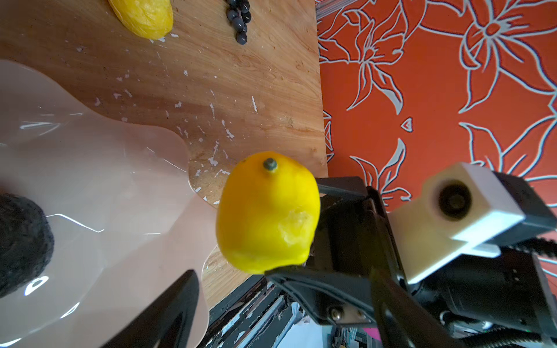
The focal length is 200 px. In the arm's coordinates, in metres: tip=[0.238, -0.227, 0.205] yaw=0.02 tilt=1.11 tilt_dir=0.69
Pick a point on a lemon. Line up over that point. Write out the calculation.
Lemon: at (267, 214)
Where the gripper would land: (245, 270)
Gap right in the picture ≈ -0.004 m
Gap up in the picture ≈ 0.029 m
Picture right, in the arm's axes = (cos(yaw), sin(yaw)) = (cos(0.02), sin(0.02)) = (1.000, 0.020)
Picture up, in the arm's axes = (-sin(yaw), cos(yaw)) = (-0.020, 1.000)
Move = gap right × picture right + gap up × picture up = -0.004 × (1.000, 0.020) + 0.029 × (-0.020, 1.000) = (-0.005, 0.029) m
Goal = tip + move = (0.238, -0.227) + (-0.005, 0.029) = (0.233, -0.198) m
Distance to move = √((-0.005)² + 0.029²) = 0.029 m
Lined up already (within 0.02 m)? 0.029 ≥ 0.02, so no
